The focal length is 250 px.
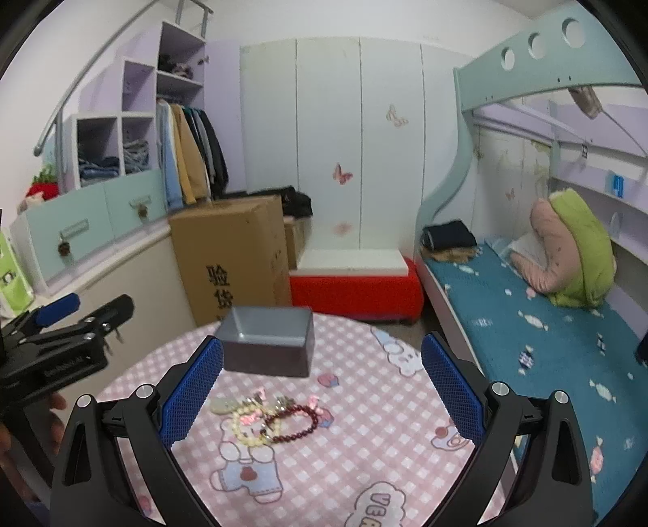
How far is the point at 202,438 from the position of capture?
250 millimetres

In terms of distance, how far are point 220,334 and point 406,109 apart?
5.153ft

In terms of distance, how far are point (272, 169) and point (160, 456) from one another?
165.7cm

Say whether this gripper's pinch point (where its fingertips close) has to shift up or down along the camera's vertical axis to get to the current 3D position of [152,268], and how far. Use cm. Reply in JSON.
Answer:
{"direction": "up", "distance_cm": 4.4}

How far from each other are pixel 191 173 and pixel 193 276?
20.64 inches

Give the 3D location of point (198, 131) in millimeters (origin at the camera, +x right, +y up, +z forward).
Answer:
(-686, 783, 1147)

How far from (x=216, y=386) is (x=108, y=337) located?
645 millimetres

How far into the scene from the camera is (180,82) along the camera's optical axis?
1006 millimetres

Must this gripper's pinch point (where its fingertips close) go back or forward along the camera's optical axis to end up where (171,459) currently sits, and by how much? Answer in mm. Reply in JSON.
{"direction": "back", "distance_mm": 88}

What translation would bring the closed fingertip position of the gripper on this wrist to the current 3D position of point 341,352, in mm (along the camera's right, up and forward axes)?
(36, -101, 273)

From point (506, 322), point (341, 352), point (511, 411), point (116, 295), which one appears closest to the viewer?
point (511, 411)

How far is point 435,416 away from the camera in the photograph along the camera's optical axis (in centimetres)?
26.7

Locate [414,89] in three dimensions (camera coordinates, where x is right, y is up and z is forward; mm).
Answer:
(594, 1128, 1184)

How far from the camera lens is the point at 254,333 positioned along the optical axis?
0.443 m

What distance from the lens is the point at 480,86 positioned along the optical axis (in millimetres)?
846

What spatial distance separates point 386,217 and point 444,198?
0.419 meters

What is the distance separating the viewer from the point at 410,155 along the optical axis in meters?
1.386

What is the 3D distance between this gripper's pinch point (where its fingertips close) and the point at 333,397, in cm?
23.9

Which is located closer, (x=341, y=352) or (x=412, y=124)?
(x=341, y=352)

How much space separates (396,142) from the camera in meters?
1.362

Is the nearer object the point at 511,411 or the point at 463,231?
the point at 511,411

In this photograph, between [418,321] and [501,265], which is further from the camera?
[418,321]

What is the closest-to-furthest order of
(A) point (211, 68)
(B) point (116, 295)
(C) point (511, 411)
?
(C) point (511, 411)
(B) point (116, 295)
(A) point (211, 68)

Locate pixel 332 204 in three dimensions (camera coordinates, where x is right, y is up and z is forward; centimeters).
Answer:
(8.3, 42.1, 158.9)

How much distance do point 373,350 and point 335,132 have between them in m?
1.388

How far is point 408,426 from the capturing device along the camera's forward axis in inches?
10.35

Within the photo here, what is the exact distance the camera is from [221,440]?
25.1 cm
